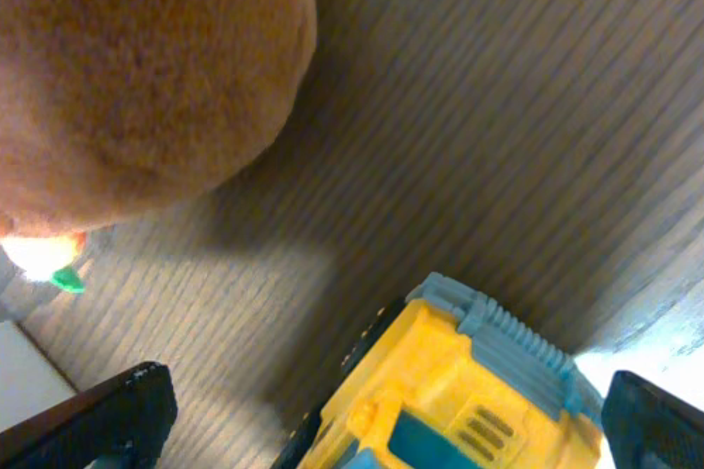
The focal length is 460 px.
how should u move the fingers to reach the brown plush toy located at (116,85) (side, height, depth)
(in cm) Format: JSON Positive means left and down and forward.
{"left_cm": 5.0, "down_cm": -6.2, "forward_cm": 1.6}

